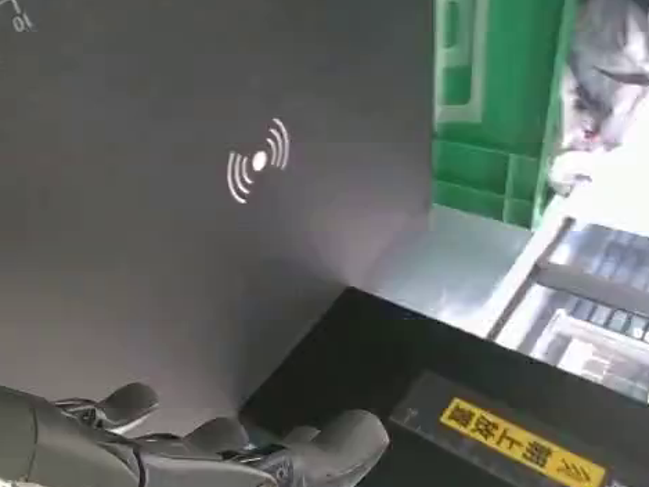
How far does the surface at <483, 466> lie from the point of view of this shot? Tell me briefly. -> Looks like 0.339 m.
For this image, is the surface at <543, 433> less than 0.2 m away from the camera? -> no
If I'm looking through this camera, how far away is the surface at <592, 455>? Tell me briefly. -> That's 0.335 m.
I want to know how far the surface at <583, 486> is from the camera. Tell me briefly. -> Roughly 0.325 m from the viewpoint.
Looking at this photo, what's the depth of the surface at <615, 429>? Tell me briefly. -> I'd say 0.344 m.
